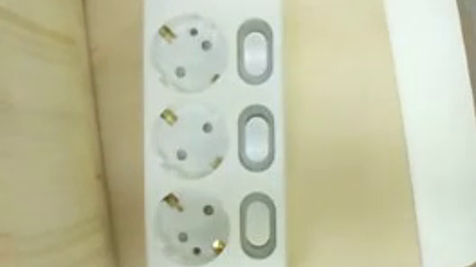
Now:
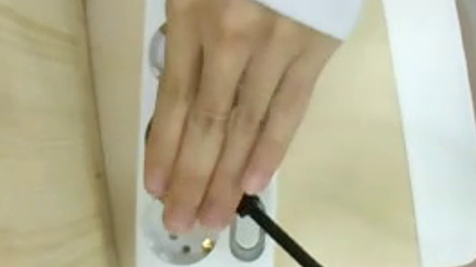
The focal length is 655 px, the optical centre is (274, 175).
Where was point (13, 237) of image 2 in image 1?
[13, 240]
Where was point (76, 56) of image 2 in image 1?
[76, 58]
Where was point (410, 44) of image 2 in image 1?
[411, 45]
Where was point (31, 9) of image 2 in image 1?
[31, 11]
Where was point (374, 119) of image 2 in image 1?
[375, 121]
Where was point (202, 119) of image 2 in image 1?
moved
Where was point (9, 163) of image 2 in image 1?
[10, 166]
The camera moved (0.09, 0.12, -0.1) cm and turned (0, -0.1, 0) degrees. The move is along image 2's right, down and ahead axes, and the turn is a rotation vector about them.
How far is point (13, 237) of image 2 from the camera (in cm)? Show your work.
In image 1: (13, 240)
Lens distortion: too large to triangulate
Estimated depth: about 22.7 cm
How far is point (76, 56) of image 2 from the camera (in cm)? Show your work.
In image 1: (76, 58)
Lens distortion: too large to triangulate
Estimated depth: about 32.5 cm
